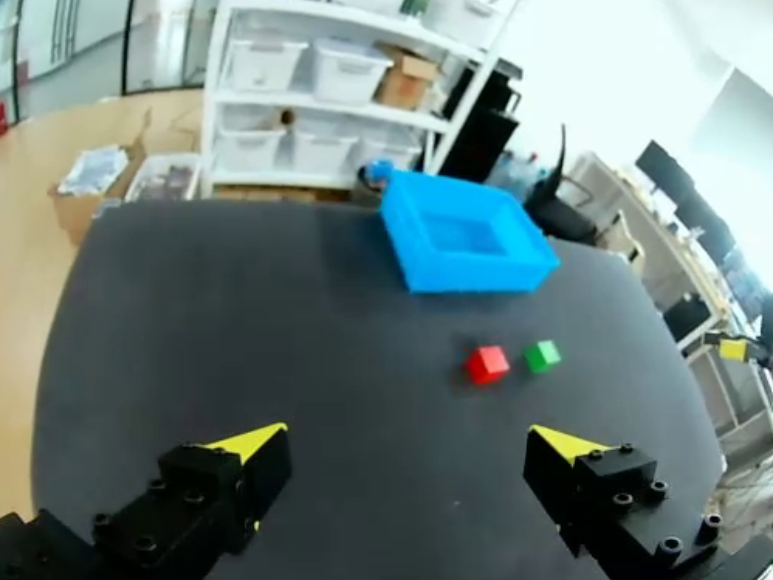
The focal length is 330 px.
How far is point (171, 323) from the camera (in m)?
0.249
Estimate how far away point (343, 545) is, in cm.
20.4
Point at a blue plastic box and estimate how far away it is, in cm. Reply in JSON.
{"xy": [463, 236], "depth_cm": 50.9}
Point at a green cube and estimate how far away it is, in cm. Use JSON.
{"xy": [542, 355], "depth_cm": 37.8}
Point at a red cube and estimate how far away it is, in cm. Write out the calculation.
Pixel: (488, 365)
Edges: (468, 371), (506, 357)
Apparent size = sqrt((506 - 468)^2 + (371 - 357)^2) = 40 px
True size: about 4.4 cm
Depth = focal length * true size / apparent size = 330 * 4.4 / 40 = 36.3 cm
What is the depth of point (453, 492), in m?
0.265
